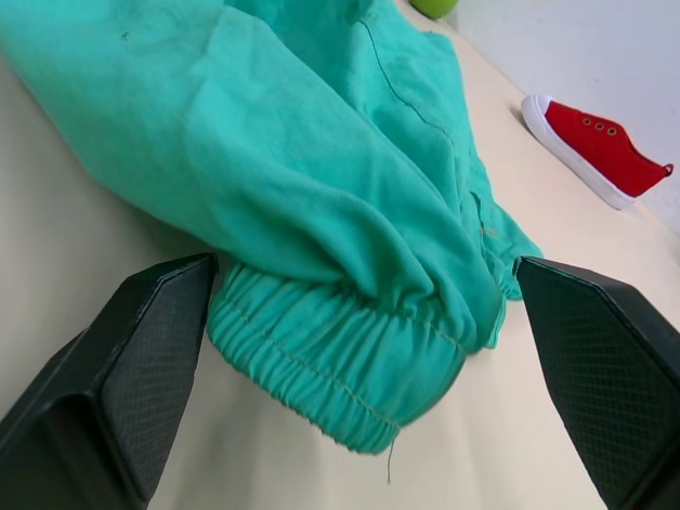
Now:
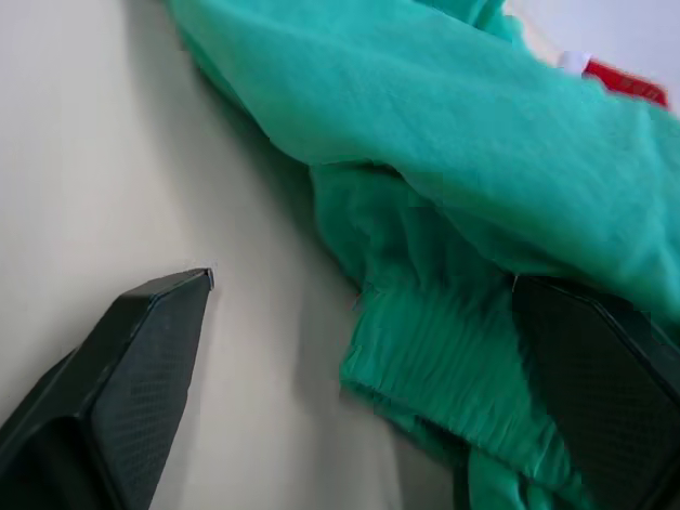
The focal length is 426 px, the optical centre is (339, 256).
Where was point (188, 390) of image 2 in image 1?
on the gripper
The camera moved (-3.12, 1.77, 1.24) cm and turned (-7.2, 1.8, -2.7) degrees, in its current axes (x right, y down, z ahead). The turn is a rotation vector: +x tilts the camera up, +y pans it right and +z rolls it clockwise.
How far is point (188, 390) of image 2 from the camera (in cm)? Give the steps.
In image 1: it moves with the camera, so can't triangulate
Depth by eye ~ 8.7 cm
